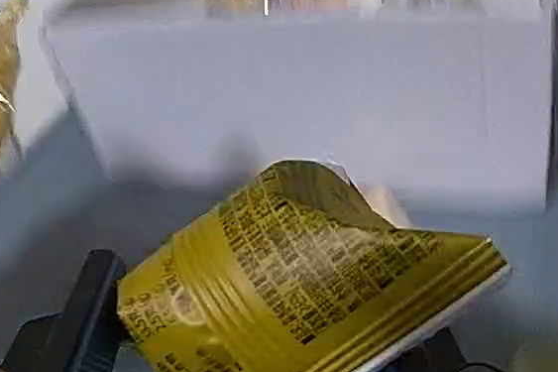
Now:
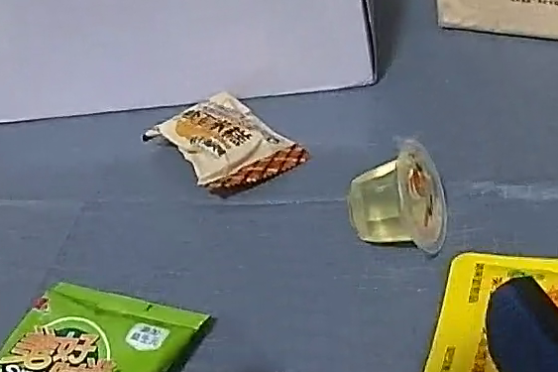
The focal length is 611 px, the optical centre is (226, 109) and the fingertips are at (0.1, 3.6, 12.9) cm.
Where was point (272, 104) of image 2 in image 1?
[431, 208]
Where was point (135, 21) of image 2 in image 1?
[290, 101]
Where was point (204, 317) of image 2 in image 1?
out of view
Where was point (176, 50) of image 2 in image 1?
[333, 130]
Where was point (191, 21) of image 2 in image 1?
[356, 110]
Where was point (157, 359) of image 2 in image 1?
out of view
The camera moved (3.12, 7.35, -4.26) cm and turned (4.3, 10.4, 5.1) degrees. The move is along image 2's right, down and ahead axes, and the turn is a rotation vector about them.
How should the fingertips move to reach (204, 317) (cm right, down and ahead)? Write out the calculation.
Same point in image 1: out of view, so can't triangulate
Depth by eye ~ 23.7 cm
Right of the camera ~ -0.9 cm
Down from the camera ~ 8.4 cm
From the fingertips = (right, down, depth) - fingertips = (-0.9, 8.4, 23.7) - (0.1, 3.6, 12.9) = (-1.0, 4.8, 10.8) cm
Is that point where the fingertips would close? no
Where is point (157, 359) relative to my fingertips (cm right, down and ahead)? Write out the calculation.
Same point in image 1: out of view, so can't triangulate
Depth by eye ~ 21.6 cm
Right of the camera ~ -2.6 cm
Down from the camera ~ 9.4 cm
From the fingertips = (right, down, depth) - fingertips = (-2.6, 9.4, 21.6) - (0.1, 3.6, 12.9) = (-2.7, 5.8, 8.7) cm
Is that point where the fingertips would close? no
